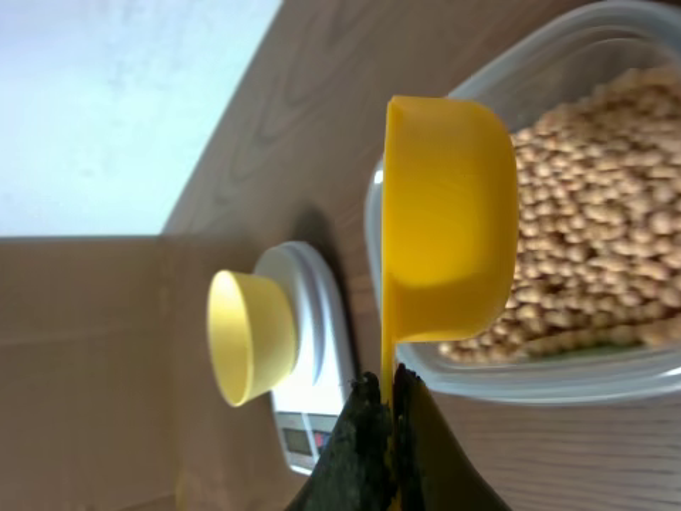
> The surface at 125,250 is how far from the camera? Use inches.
46.3 inches
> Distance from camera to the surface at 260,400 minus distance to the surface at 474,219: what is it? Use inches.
19.7 inches
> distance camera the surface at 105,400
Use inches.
41.5 inches
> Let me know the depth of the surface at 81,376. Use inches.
41.3 inches
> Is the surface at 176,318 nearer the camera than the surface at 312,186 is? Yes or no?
no
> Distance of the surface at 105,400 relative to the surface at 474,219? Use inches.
45.3 inches
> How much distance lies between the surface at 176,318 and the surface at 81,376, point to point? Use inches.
9.7 inches
